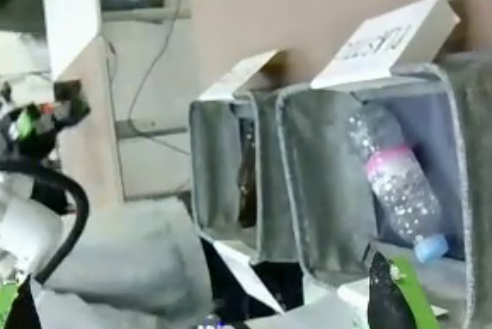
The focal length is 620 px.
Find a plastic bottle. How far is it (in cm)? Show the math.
Location: (399, 179)
Edges: (374, 194), (421, 169)
Span in the image = √((421 − 374)² + (194 − 169)²) = 53 px
True span ≈ 5.2 cm
Distance = focal length × true span / span in the image = 620 × 5.2 / 53 = 60.8 cm
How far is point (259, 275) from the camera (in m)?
0.802
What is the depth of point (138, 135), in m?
2.006
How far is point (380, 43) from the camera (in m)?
0.492
